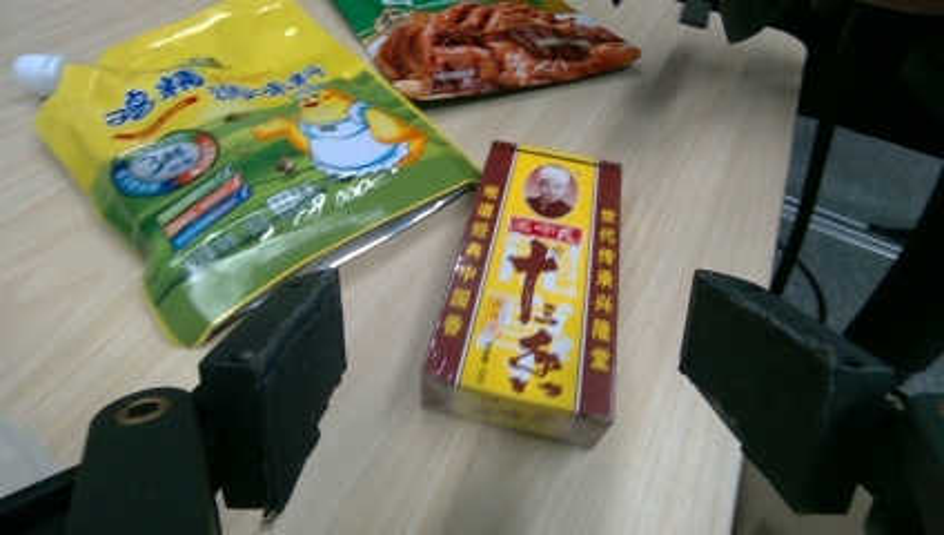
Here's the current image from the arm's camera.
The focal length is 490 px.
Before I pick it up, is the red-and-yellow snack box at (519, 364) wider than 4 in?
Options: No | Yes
No
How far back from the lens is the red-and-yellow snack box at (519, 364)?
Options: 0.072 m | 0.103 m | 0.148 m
0.148 m
